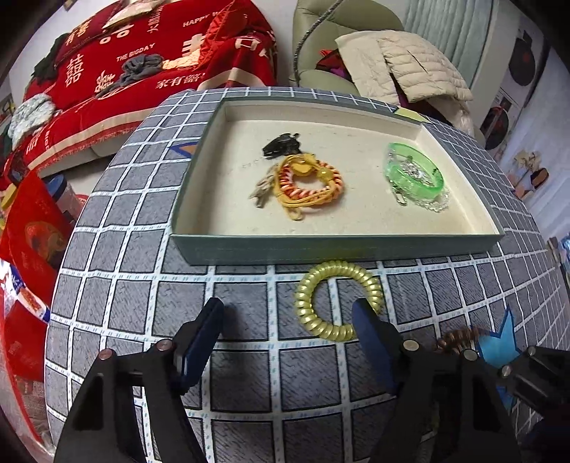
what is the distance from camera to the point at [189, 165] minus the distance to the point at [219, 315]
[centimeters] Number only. 3.5
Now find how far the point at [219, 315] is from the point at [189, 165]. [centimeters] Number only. 10.7
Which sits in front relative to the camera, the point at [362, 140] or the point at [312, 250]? point at [312, 250]
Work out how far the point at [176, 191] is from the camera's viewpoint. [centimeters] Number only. 17.5
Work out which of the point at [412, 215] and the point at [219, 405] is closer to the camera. point at [219, 405]
